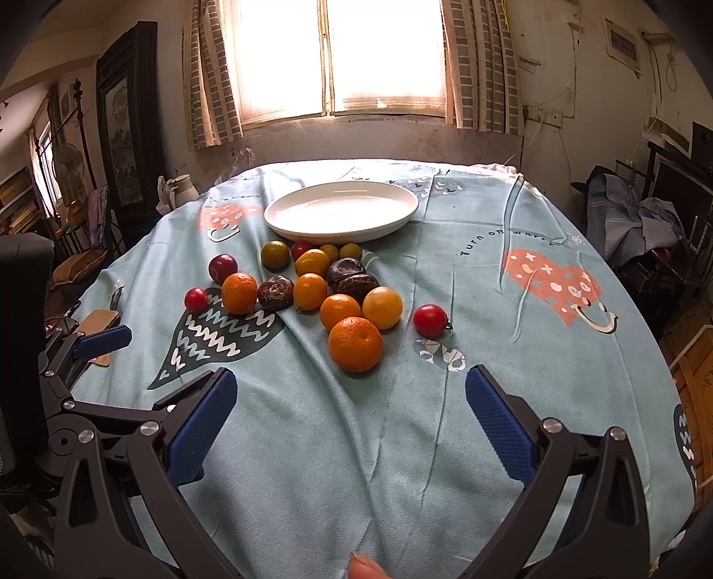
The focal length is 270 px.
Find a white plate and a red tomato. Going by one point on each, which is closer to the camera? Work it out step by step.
White plate: at (342, 212), depth ≈ 46.9 cm
Red tomato: at (429, 318), depth ≈ 23.8 cm
Comparison: 23.8 < 46.9
Closer: red tomato
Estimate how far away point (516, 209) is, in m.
0.429
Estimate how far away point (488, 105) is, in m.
0.788
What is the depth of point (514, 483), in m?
0.117
